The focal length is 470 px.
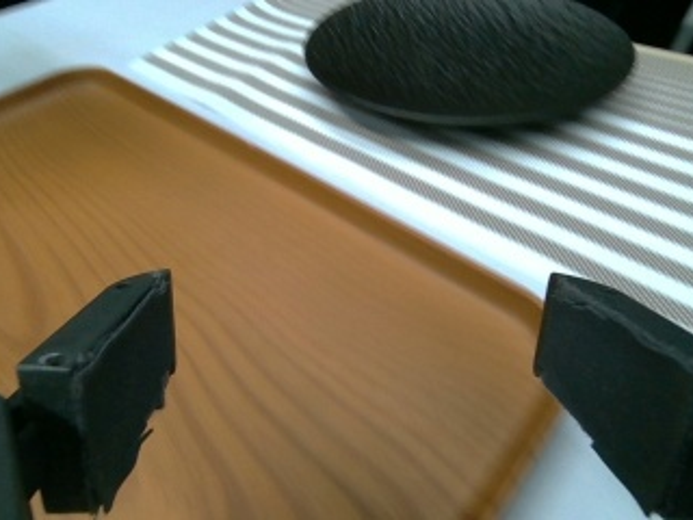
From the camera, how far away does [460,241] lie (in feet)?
0.74

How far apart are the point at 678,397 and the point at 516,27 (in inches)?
14.10

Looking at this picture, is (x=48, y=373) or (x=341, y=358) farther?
(x=341, y=358)

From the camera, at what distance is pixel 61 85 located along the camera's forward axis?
1.072 feet

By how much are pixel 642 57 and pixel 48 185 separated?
401mm

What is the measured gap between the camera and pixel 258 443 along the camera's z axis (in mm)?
157

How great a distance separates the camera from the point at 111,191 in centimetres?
24.9

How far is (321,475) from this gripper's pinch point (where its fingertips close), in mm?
73

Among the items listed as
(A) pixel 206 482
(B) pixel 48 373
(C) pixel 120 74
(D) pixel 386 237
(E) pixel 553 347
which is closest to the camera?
(B) pixel 48 373

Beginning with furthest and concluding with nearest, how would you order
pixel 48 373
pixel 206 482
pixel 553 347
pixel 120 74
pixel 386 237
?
pixel 120 74 → pixel 386 237 → pixel 206 482 → pixel 553 347 → pixel 48 373

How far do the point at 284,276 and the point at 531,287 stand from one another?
106 mm

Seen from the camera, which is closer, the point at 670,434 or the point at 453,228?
the point at 670,434

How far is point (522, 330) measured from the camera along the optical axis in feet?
0.61

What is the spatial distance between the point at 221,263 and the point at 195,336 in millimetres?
40

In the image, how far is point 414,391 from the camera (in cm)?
17.1

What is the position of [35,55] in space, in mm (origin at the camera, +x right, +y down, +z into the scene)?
(-269, -178, 385)

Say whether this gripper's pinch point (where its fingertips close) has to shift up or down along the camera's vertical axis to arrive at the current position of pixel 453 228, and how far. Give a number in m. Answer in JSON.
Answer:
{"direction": "up", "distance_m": 0.022}

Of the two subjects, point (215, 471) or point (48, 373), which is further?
point (215, 471)

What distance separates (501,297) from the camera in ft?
0.64

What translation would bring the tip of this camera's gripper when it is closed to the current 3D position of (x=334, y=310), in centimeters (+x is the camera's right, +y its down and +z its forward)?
(-0.5, 1.4, 8.1)

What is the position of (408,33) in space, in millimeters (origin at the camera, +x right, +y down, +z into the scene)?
(47, -173, 363)

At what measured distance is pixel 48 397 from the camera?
0.06 m

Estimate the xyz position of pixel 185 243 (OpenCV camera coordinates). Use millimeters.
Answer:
(-78, -8, 221)

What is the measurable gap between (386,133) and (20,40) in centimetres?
37.0

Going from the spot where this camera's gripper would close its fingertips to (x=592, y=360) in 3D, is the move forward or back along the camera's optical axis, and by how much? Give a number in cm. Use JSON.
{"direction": "back", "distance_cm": 2.8}

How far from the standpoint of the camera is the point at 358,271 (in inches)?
8.20

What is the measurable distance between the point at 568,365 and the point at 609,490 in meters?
0.09
